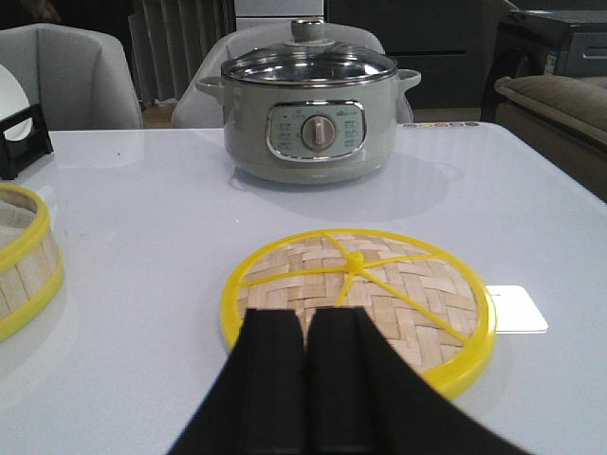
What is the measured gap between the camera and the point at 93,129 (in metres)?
0.935

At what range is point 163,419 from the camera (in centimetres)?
30.1

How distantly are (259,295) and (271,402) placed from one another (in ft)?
0.974

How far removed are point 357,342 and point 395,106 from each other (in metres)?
0.556

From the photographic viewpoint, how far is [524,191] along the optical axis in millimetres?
597

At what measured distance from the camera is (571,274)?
436 mm

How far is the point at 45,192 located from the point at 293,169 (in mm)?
327

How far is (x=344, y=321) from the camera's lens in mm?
106

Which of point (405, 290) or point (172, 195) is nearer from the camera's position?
point (405, 290)

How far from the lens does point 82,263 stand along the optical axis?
46.3cm

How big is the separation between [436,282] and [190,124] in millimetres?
653

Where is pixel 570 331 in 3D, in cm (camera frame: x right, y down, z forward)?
(21.1, 9.0, 36.8)

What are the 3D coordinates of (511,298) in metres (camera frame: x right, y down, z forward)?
(0.182, 0.070, 0.406)

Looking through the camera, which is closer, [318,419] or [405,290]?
[318,419]

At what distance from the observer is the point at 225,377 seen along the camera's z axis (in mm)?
85

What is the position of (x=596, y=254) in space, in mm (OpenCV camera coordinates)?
(292, 37, 465)

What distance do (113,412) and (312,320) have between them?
25.6 centimetres

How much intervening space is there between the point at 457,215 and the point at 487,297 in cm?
18.1

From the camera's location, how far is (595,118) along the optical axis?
117.3 cm

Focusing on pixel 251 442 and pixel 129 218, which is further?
pixel 129 218

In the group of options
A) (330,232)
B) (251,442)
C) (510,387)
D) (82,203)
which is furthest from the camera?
(82,203)

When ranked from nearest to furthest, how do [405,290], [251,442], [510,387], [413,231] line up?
[251,442], [510,387], [405,290], [413,231]

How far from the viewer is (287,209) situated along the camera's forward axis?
561 millimetres
